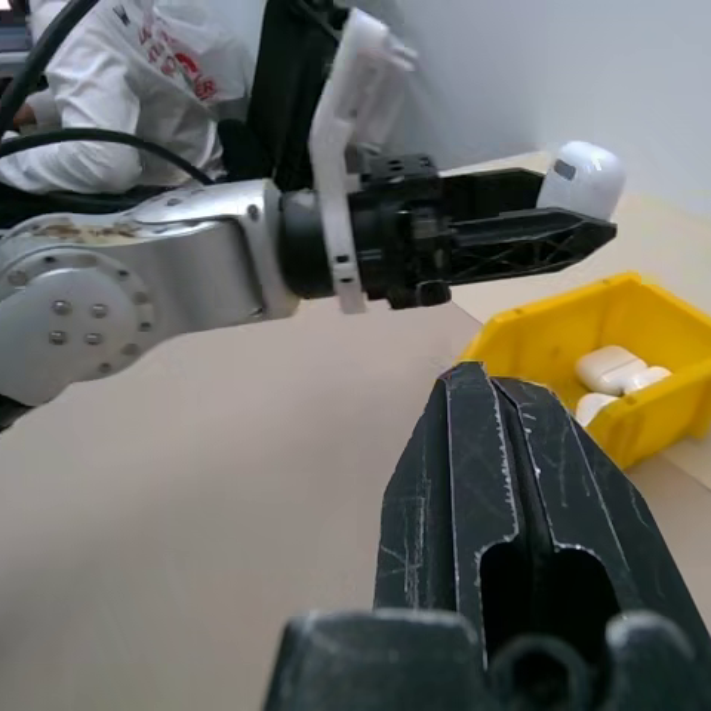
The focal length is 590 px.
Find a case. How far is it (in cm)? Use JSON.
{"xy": [582, 178], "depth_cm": 24.6}
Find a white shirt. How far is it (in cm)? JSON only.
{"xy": [119, 76], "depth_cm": 103.9}
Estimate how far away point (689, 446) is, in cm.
41.1
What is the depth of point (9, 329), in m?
0.206
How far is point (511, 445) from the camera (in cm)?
7.1
